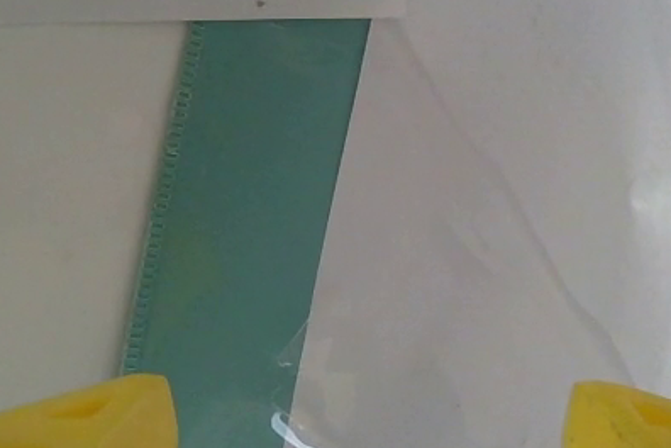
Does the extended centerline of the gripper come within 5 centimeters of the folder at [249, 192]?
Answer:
Yes
